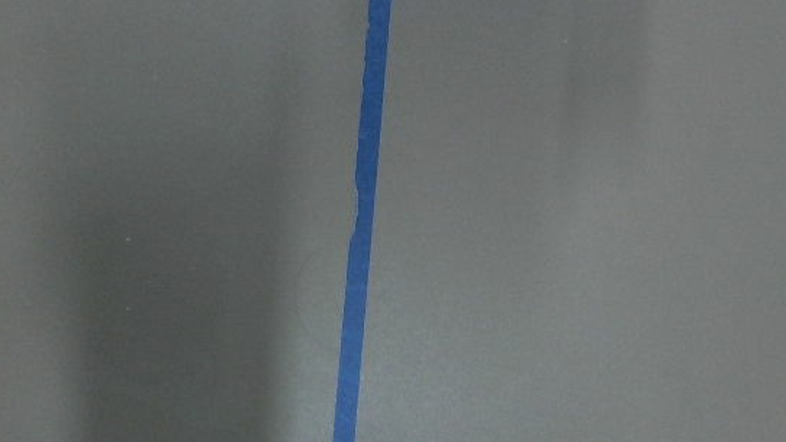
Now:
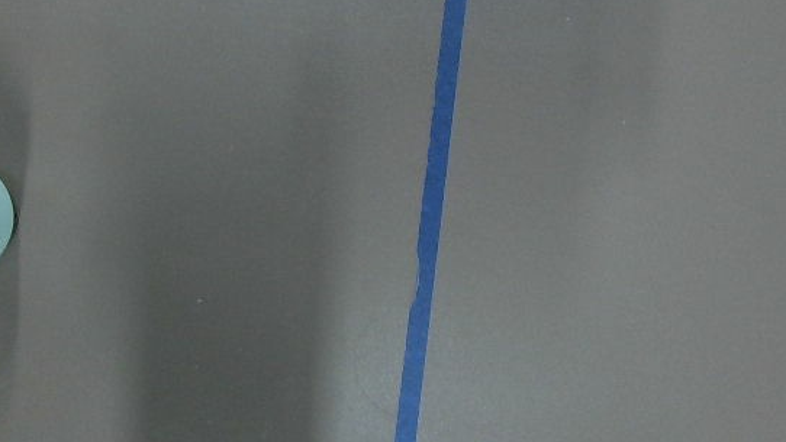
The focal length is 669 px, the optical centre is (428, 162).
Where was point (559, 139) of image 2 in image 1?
[499, 63]
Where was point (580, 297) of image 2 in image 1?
[525, 228]
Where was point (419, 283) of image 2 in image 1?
[357, 217]
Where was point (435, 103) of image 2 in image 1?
[368, 27]
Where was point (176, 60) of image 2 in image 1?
out of view
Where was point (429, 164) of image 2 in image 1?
[364, 92]
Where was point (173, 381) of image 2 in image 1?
[99, 328]
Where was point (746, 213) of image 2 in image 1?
[693, 136]
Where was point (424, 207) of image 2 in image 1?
[359, 138]
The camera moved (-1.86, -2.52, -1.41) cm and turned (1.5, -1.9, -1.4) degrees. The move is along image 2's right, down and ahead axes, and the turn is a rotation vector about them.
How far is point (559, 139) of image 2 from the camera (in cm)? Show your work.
In image 1: (499, 63)
Lens distortion: small
With the camera's turn undone = (499, 63) rotated by (-1.5, 1.9, 1.4) degrees = (523, 82)
Disparity in y = 82 − 139 = -57 px
Pixels from centre = 82 − 162 = -80 px
Depth = (focal length × move down − pixels from centre × move ahead) / disparity = (669 × (-2.52) − (-80) × (-1.41)) / (-57) = (-1685.88 − 112.8) / (-57) = -1798.68 / (-57) = 31.6 cm
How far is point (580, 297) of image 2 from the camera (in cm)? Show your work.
In image 1: (525, 228)
Lens distortion: small
With the camera's turn undone = (525, 228) rotated by (-1.5, 1.9, 1.4) degrees = (546, 249)
Disparity in y = 249 − 297 = -48 px
Pixels from centre = 249 − 162 = 87 px
Depth = (focal length × move down − pixels from centre × move ahead) / disparity = (669 × (-2.52) − 87 × (-1.41)) / (-48) = (-1685.88 − (-122.67)) / (-48) = -1563.21 / (-48) = 32.6 cm
